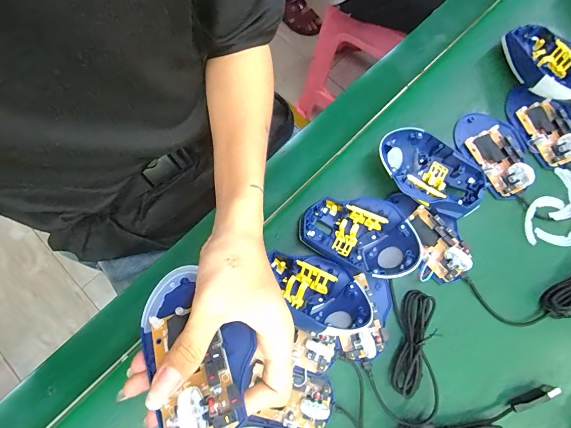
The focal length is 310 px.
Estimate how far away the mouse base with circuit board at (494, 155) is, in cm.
36.3
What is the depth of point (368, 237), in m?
0.306
